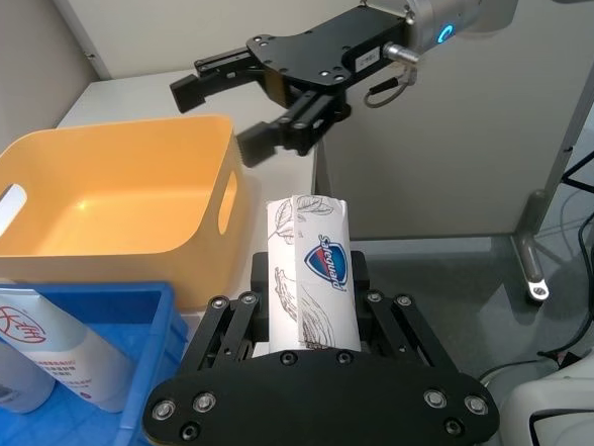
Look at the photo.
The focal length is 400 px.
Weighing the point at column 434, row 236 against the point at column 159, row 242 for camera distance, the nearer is the point at column 159, row 242.
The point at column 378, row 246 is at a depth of 133.2 cm.
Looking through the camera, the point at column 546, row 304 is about 112.7 cm away.
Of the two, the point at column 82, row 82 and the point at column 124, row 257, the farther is the point at column 82, row 82.
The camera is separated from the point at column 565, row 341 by 104.6 cm.
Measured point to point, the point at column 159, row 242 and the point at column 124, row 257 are 17.4 cm apart.
